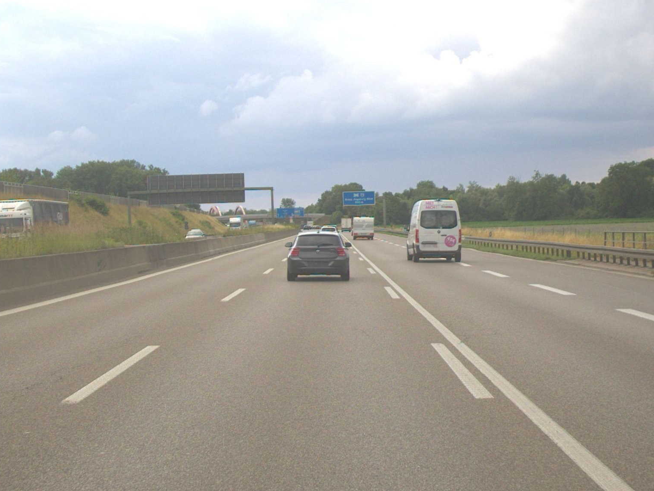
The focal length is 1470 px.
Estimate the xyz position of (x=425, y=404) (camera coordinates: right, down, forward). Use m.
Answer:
(0.85, 1.37, 12.78)

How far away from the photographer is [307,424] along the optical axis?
11467 mm

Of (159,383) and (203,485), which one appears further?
(159,383)

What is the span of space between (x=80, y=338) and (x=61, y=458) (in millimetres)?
10572

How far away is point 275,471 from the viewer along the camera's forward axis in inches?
362

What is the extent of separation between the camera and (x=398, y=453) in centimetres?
1005

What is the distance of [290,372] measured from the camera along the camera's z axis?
51.0ft

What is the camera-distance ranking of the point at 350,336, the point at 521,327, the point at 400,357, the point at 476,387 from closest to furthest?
the point at 476,387 < the point at 400,357 < the point at 350,336 < the point at 521,327

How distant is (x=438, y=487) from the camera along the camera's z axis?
8633 mm

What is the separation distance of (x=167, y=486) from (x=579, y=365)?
856 cm

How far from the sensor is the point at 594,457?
9.79m

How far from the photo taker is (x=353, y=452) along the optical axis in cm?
1006

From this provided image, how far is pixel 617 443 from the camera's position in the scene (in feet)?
34.2

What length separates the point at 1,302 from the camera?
28.1 meters

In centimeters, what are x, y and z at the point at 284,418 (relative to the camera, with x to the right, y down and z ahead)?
(-34, 138, 1182)

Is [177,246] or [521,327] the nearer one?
[521,327]

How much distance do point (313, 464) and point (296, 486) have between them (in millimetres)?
805

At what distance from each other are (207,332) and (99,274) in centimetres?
1865

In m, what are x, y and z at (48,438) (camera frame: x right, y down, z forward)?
(-2.03, 1.40, 10.76)

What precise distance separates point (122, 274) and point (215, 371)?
27829 mm

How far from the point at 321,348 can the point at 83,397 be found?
567 cm

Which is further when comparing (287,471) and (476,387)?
(476,387)

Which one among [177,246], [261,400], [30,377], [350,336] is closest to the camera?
[261,400]
